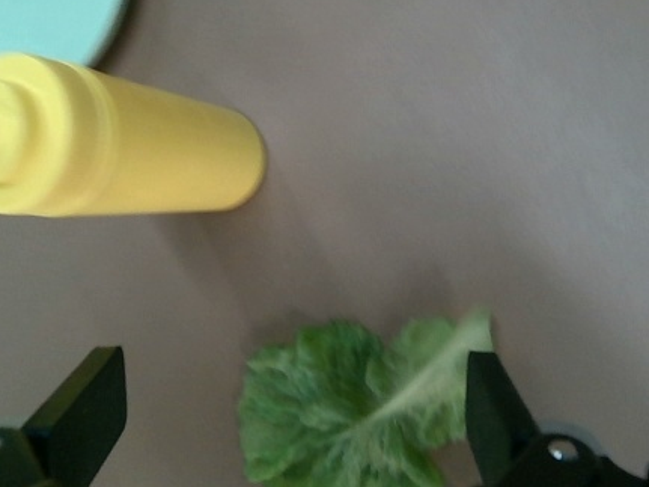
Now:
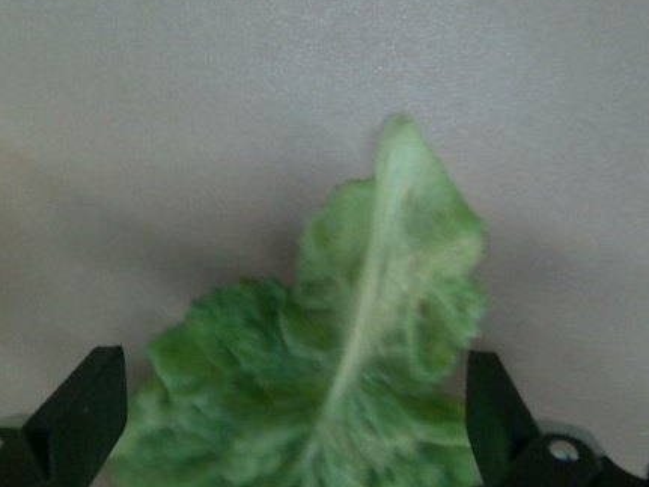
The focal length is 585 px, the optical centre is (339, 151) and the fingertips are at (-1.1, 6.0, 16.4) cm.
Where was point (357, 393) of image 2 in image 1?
[385, 424]
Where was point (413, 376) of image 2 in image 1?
[417, 436]
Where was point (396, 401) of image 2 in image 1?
[401, 441]
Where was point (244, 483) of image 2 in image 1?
[306, 426]
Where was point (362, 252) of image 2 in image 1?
[428, 358]
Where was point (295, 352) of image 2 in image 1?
[367, 382]
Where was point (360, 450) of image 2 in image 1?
[369, 451]
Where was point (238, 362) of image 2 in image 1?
[336, 367]
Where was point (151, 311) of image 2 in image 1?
[309, 312]
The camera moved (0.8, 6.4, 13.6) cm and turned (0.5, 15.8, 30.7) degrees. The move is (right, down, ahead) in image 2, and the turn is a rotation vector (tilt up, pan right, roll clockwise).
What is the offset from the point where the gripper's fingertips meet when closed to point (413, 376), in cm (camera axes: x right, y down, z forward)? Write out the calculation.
Same point in image 1: (417, 436)
Lens distortion: small, but the parallax is too slight for a reliable depth
Estimated depth ~ 18.0 cm
Right of the camera = (x - centre x) * depth / focal length = (413 - 339) * 18.0 / 585 = 2.3 cm
Down from the camera = (y - centre y) * depth / focal length = (376 - 151) * 18.0 / 585 = 6.9 cm
Offset = (right, down, depth) - fingertips = (2.3, 6.9, 18.0) - (-1.1, 6.0, 16.4) = (3.4, 0.9, 1.6) cm
Would the fingertips close on that exact spot? maybe
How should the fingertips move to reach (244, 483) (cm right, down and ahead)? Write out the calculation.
Same point in image 1: (306, 426)
Lens distortion: small
With the camera's turn undone = (306, 426) rotated by (-0.5, -15.8, -30.7) degrees = (299, 458)
Disparity in x = 299 - 244 = 55 px
Pixels from centre = 299 - 339 = -40 px
Depth = (focal length * move right - pixels from centre * move ahead) / disparity = (585 * 0.8 - (-40) * 13.6) / 55 = (468 - (-544)) / 55 = 1012 / 55 = 18.4 cm
Right of the camera = (x - centre x) * depth / focal length = (244 - 339) * 18.4 / 585 = -3.0 cm
Down from the camera = (y - centre y) * depth / focal length = (483 - 151) * 18.4 / 585 = 10.4 cm
Offset = (right, down, depth) - fingertips = (-3.0, 10.4, 18.4) - (-1.1, 6.0, 16.4) = (-1.9, 4.4, 2.0) cm
Would the fingertips close on that exact spot? no
